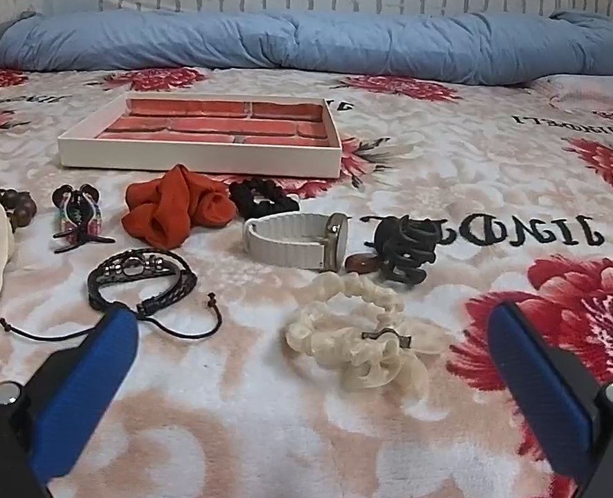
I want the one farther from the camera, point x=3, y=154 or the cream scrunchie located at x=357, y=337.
Point x=3, y=154
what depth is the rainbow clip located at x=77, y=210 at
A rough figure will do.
33 cm
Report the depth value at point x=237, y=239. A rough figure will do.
34 cm
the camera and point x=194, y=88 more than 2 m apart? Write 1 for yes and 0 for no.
0
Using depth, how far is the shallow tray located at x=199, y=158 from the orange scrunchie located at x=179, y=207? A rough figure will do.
14 cm
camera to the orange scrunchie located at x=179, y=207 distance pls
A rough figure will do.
31 cm
